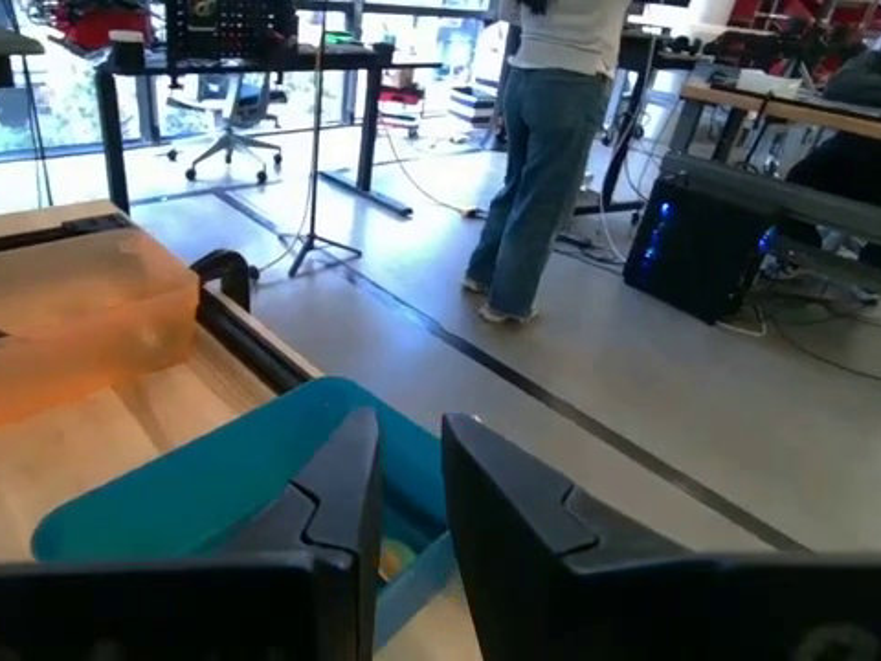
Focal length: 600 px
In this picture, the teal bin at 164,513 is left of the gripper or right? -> left
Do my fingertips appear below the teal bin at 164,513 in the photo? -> no
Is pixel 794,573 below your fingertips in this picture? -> yes
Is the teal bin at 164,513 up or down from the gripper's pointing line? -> down
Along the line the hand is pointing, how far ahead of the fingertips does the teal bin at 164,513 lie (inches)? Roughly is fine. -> 6 in
